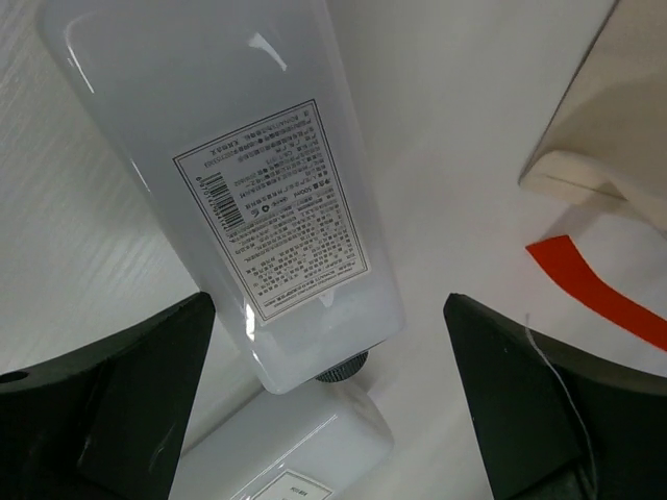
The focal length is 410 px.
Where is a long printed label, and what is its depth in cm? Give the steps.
Location: (261, 177)
Opposite edges: (218, 240), (341, 185)
Apparent span = √((341 − 218)² + (240 − 185)²) = 135 px
True span ≈ 4.7 cm
Distance = focal length × true span / apparent span = 410 × 4.7 / 135 = 14.3 cm
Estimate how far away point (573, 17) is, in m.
0.204
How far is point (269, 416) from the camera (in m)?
0.224
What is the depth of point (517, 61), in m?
0.204
